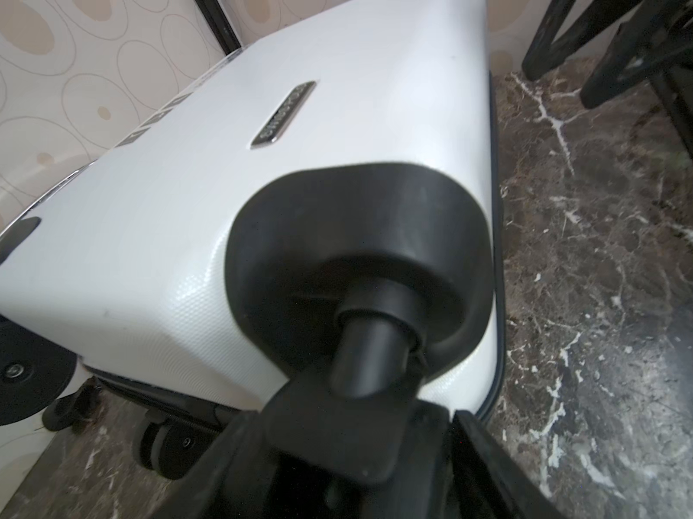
The spot at pixel x=122, y=474 is at a depth of 325 mm.
Comparing how far the spot at pixel x=548, y=459 and the spot at pixel x=221, y=477 are from the camera, the nearer is the spot at pixel x=221, y=477.
The depth gap between the spot at pixel x=53, y=231 and the farther spot at pixel x=598, y=164 is 161 mm.
The distance between the lens and the spot at pixel x=520, y=344 is 250 mm.
